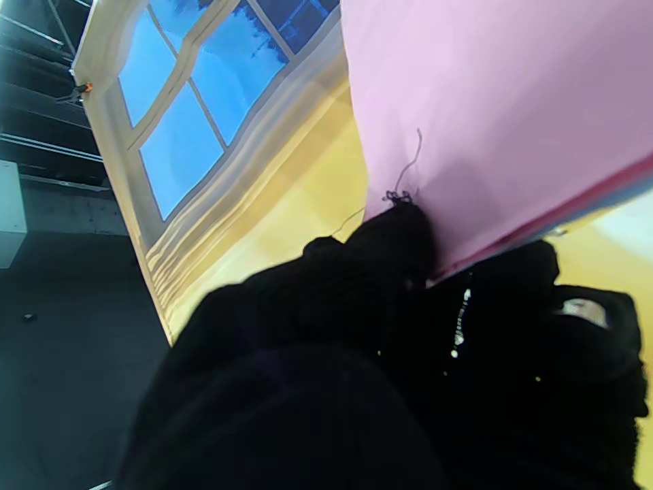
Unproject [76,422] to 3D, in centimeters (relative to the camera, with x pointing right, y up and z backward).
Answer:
(-137.1, -98.2, -216.4)

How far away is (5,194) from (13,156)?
1.974ft

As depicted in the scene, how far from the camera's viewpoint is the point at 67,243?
259.4cm

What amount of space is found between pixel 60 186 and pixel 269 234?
287.6 centimetres

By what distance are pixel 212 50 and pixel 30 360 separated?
7.667 ft

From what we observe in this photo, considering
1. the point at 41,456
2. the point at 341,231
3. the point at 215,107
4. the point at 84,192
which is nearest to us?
the point at 341,231

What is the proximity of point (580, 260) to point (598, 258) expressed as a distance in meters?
0.016

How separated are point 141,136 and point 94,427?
6.759 feet

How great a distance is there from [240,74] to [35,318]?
2.494 m

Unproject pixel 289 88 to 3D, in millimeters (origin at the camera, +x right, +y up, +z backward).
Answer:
(-57, 250, -605)

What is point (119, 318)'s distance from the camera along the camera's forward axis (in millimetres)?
2783

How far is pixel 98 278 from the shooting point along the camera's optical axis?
2.903 m

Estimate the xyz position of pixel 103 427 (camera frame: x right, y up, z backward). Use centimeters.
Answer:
(-127.1, -104.3, -223.5)

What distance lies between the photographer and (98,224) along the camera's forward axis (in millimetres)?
2809

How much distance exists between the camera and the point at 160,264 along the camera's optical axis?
758mm

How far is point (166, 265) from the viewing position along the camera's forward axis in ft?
2.457

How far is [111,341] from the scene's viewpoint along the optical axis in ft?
8.637

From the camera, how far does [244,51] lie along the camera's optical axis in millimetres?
677

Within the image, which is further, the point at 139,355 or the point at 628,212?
the point at 139,355

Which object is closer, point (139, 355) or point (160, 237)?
point (160, 237)

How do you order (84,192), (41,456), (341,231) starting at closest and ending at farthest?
(341,231) < (41,456) < (84,192)

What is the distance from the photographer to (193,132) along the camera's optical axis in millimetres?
747
